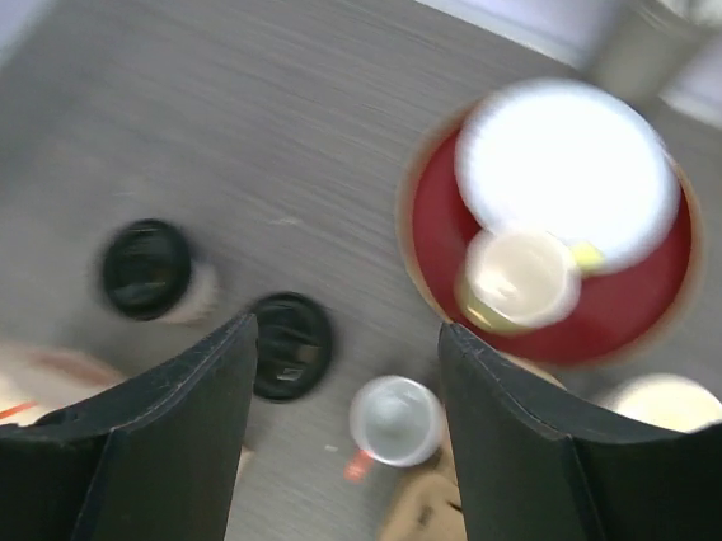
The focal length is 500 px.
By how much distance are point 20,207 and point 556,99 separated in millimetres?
610

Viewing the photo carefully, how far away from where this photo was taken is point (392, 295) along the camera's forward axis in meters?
0.523

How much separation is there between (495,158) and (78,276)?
466 mm

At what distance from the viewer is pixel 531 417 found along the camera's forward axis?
0.078m

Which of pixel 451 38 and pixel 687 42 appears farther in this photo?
pixel 451 38

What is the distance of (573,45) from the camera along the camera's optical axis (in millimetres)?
607

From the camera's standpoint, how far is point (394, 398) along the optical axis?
0.423 metres

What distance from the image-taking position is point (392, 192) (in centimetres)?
55.6

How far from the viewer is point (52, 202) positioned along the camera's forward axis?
0.563 m

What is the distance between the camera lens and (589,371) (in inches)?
19.47

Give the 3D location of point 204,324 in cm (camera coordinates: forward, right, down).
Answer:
(51.9, -16.5, 5.7)

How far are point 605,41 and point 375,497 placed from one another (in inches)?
21.42

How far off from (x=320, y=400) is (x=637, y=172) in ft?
1.296

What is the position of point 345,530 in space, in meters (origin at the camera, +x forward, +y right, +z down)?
(0.462, -0.015, 0.244)

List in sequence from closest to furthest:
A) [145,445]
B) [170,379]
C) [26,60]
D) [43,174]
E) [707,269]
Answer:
1. [145,445]
2. [170,379]
3. [707,269]
4. [43,174]
5. [26,60]

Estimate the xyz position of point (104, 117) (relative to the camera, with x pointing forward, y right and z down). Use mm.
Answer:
(593, -308, -184)

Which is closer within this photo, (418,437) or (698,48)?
(418,437)

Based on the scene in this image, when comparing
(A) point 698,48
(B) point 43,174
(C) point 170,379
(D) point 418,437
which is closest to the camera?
(C) point 170,379

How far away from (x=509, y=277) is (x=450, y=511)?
211 mm

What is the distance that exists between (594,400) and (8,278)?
0.632m

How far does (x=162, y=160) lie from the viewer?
0.574m

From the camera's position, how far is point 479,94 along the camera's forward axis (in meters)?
0.589

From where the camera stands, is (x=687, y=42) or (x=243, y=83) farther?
(x=243, y=83)
